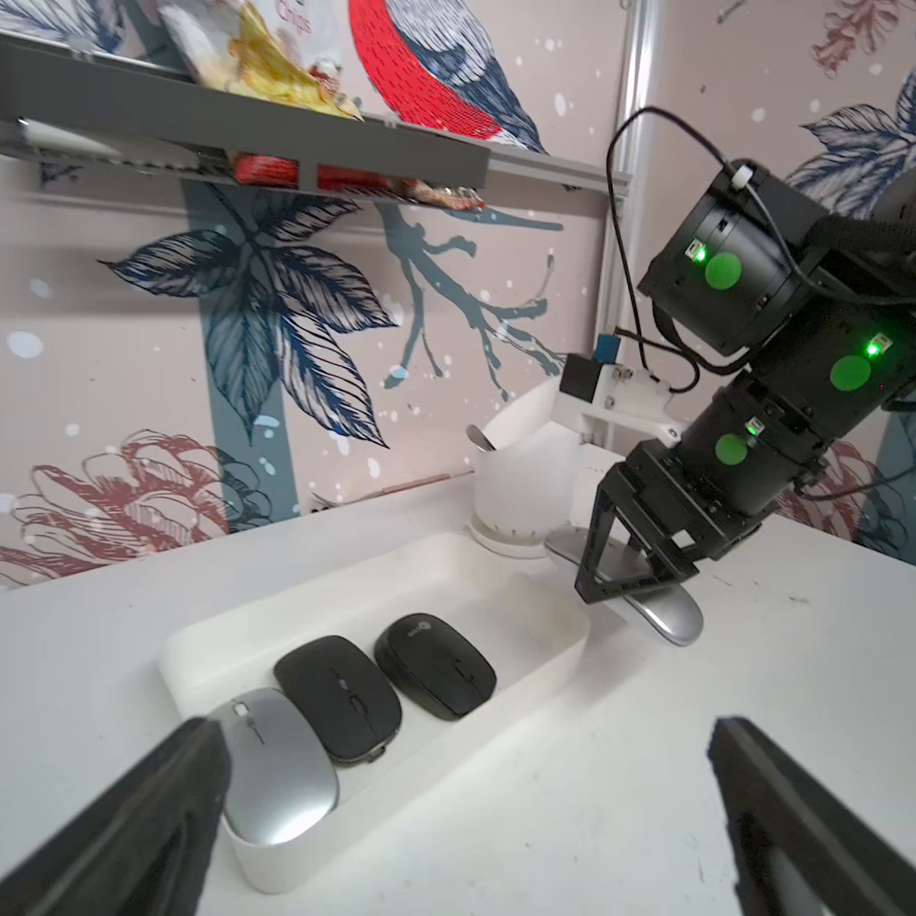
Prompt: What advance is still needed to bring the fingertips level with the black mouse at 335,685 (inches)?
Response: 7.1

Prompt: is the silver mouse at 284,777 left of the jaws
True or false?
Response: true

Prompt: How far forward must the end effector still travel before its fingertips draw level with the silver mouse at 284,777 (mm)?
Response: 115

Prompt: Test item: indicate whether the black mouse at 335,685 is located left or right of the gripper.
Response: left

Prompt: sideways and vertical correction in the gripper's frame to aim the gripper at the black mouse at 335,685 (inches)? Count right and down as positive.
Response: -3.6, 8.0

